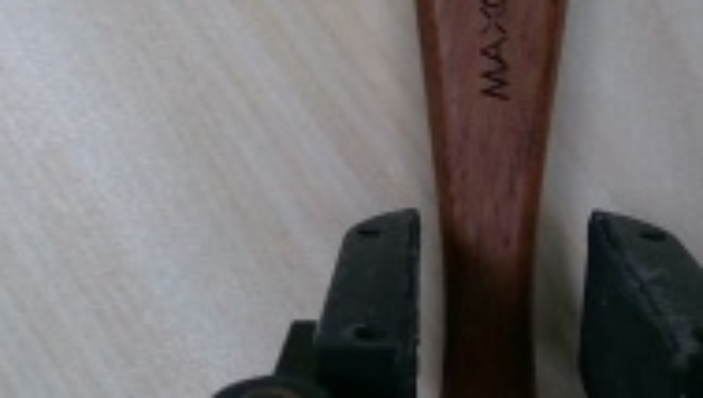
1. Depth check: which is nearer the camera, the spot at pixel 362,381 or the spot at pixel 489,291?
The spot at pixel 362,381
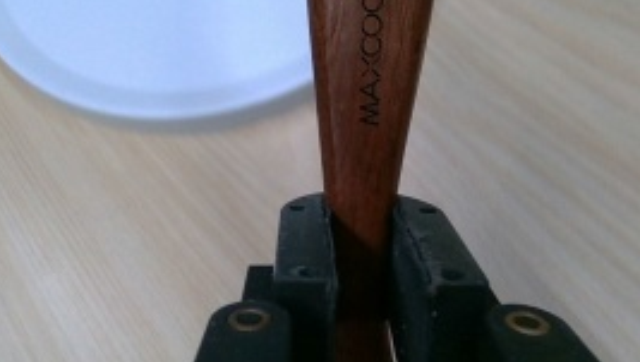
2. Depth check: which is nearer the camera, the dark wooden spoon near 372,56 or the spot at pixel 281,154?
The dark wooden spoon near 372,56
